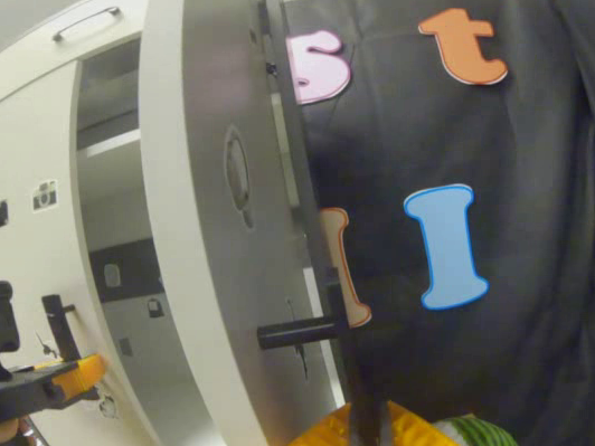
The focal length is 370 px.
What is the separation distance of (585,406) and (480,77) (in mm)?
1005

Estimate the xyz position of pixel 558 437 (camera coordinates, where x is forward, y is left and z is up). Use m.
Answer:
(0.611, -0.695, -0.664)

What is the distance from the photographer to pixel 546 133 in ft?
2.110

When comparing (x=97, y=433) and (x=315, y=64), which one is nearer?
(x=97, y=433)

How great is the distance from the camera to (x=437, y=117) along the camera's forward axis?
0.723m

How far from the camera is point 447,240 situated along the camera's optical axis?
709 mm

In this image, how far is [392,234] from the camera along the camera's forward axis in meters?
0.735

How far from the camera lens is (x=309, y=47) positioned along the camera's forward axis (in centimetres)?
78.7

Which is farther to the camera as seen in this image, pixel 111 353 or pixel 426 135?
pixel 426 135

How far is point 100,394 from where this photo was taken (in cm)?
33.9

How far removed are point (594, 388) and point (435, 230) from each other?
0.652 m

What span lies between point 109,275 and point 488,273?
2.539 feet

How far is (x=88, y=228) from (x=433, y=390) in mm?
831

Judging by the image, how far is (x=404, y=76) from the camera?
2.431ft

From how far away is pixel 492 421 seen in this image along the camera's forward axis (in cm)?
67.0

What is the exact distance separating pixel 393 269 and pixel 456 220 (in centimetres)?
18.4

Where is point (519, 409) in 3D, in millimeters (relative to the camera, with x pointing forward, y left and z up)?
(658, -548, -534)

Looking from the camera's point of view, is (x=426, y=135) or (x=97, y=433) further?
(x=426, y=135)

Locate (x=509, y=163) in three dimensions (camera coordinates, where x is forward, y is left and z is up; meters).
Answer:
(0.687, -0.463, 0.163)

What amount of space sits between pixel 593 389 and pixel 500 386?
281 millimetres

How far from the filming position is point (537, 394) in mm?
651
